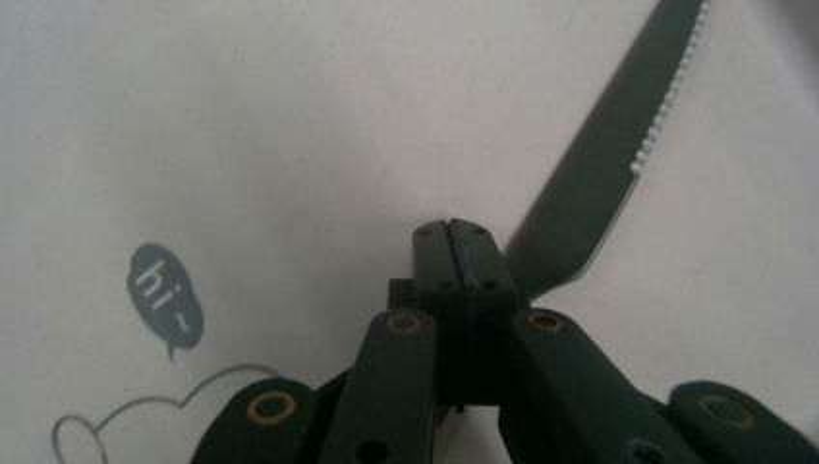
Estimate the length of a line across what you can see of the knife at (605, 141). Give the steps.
True span ≈ 1.8 cm
Endpoints: (582, 127), (643, 164)
Span in pixels = sqrt((643 - 582)^2 + (164 - 127)^2) = 71 px
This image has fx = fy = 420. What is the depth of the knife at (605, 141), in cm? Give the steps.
Depth = focal length * true span / span in pixels = 420 * 1.8 / 71 = 10.6 cm
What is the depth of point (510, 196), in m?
0.11
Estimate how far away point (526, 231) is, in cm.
11.0
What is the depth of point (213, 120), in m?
0.12
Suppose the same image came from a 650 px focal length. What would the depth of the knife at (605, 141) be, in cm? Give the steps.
Depth = focal length * true span / span in pixels = 650 * 1.8 / 71 = 16.5 cm
